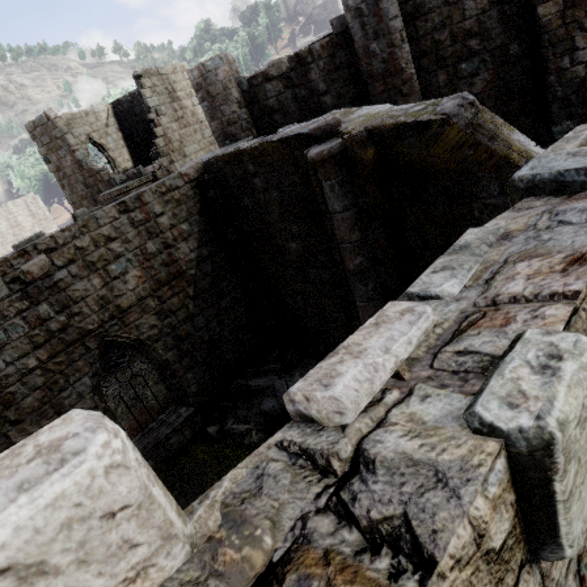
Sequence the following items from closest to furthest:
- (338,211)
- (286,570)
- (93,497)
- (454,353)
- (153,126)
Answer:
(93,497) < (286,570) < (454,353) < (338,211) < (153,126)

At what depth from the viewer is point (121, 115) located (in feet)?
75.9

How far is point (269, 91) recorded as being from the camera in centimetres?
1310

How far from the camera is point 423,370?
55.7 inches

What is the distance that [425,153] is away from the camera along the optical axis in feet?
23.6

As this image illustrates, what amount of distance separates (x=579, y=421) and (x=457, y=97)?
6.74 meters

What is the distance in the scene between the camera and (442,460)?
1068 millimetres

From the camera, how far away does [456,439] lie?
1.11 meters

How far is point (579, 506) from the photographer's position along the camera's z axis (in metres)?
1.17

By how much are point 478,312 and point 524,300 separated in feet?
0.48

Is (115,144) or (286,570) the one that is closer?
(286,570)

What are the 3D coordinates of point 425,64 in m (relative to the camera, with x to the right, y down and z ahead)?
(3.63, -6.44, 12.11)

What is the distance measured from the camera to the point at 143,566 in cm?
88

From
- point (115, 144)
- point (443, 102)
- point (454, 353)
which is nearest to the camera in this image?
point (454, 353)

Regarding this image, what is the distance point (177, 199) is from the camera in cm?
1063

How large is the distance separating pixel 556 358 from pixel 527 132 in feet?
44.8

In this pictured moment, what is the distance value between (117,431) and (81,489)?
4.8 inches

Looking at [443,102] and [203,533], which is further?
[443,102]

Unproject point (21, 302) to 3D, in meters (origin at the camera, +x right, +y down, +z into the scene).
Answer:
(-5.74, 0.17, 8.32)

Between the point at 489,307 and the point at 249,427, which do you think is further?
the point at 249,427

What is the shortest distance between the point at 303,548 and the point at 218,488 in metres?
0.37

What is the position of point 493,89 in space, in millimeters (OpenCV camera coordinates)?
(5473, -5679, 12166)

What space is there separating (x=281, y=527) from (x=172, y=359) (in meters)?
10.5
